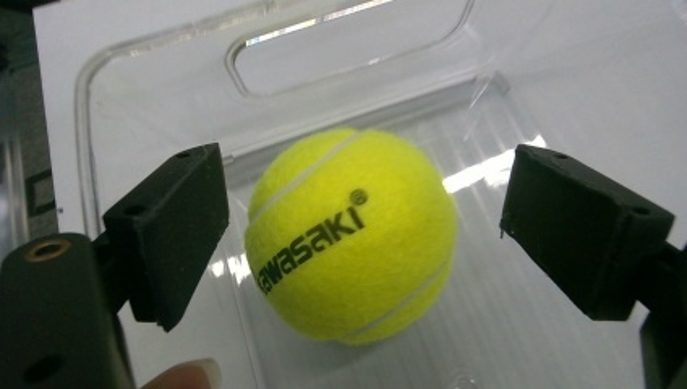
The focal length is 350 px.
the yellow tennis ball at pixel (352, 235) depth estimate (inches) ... 3.4
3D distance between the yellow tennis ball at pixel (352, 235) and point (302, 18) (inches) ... 5.7
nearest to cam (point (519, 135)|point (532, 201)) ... point (532, 201)
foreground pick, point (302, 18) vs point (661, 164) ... point (661, 164)
